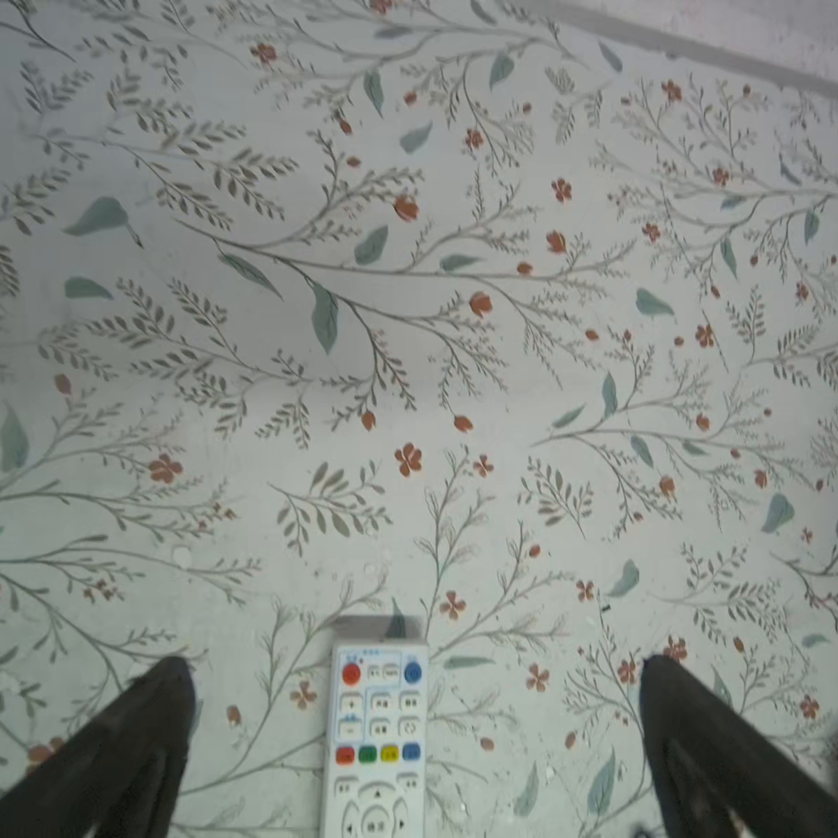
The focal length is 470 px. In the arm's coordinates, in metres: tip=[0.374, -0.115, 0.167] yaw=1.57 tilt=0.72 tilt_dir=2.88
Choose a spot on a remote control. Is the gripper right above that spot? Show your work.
Remote control: at (378, 676)
Going straight down, the gripper lands at: (348, 590)
Error right in the picture ≈ 0.015 m
Error up in the picture ≈ -0.037 m
Picture right, in the arm's axes = (cos(yaw), sin(yaw)) = (cos(1.57), sin(1.57)) = (0.001, 1.000)
Picture up, in the arm's axes = (-sin(yaw), cos(yaw)) = (-1.000, 0.001)
Move = error right * picture right + error up * picture up = 0.015 * (0.001, 1.000) + (-0.037) * (-1.000, 0.001) = (0.037, 0.015) m
Target = tip + move = (0.374, -0.115) + (0.037, 0.015) = (0.411, -0.100) m
Distance to move = sqrt(0.037^2 + 0.015^2) = 0.040 m
Lined up (within 0.02 m)? 0.040 >= 0.02, so no
